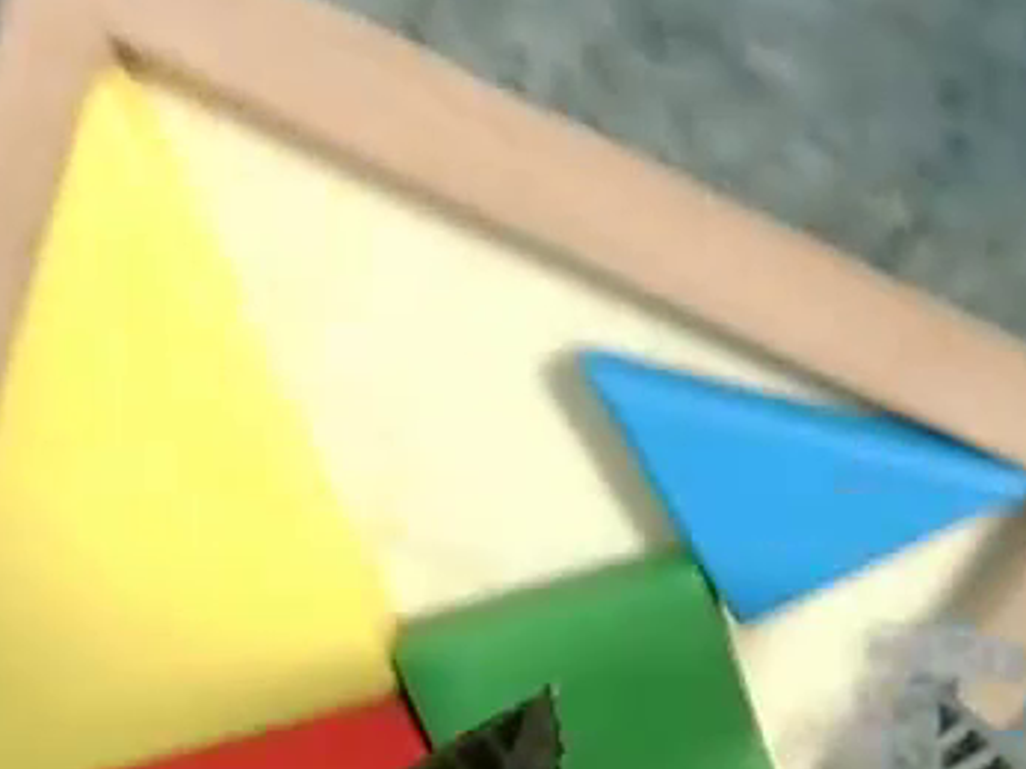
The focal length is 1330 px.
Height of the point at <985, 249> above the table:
0.0cm
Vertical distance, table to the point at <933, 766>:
4.3cm
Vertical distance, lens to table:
13.3cm
